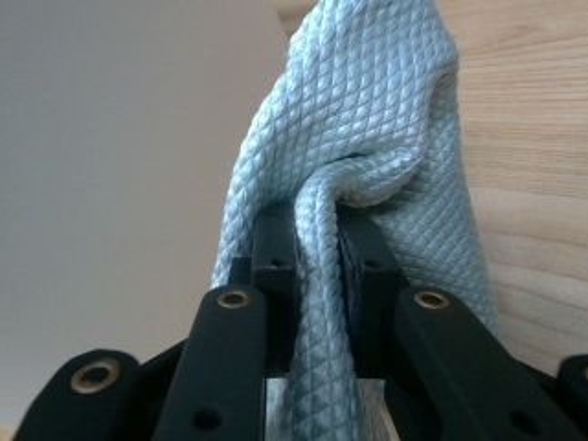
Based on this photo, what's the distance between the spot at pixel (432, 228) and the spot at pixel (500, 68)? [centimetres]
13
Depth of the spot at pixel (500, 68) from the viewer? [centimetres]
19
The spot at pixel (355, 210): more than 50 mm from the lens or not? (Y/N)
Y
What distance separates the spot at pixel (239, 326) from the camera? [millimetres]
65
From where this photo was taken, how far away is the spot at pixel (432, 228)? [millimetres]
103
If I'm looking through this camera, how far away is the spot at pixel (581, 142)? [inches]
6
